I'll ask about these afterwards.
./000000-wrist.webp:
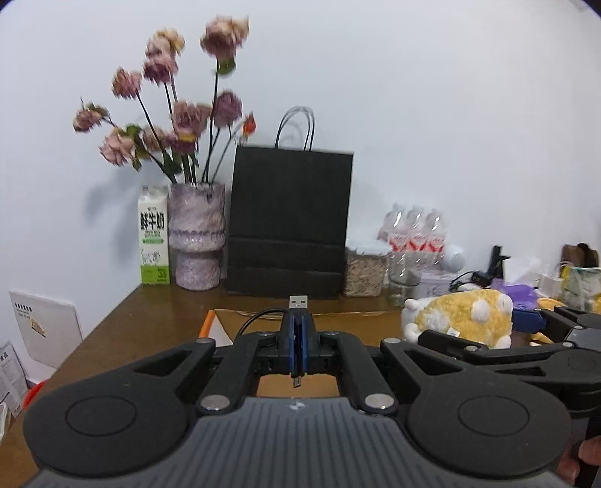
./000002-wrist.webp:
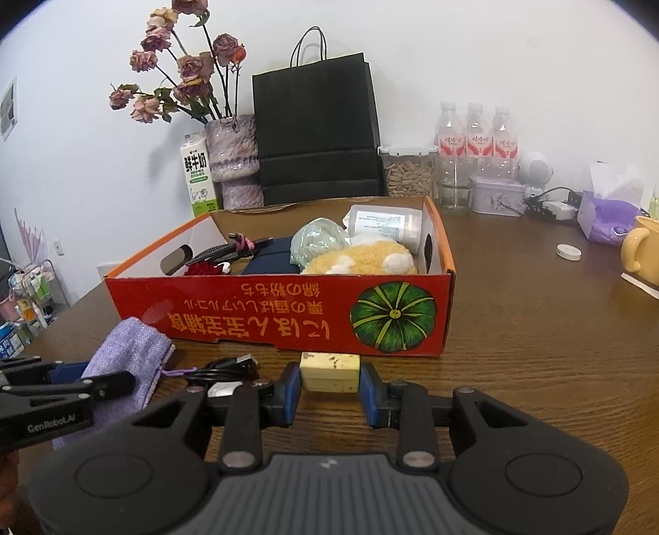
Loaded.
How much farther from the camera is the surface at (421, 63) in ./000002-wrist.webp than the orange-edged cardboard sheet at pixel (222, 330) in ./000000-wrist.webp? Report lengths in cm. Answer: 12.6 centimetres
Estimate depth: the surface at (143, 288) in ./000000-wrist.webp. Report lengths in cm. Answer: 58.3 centimetres
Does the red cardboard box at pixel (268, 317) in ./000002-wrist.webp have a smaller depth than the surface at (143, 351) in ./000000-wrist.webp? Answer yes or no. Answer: Yes
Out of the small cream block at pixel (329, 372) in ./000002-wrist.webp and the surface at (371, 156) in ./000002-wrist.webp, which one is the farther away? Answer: The surface at (371, 156) in ./000002-wrist.webp
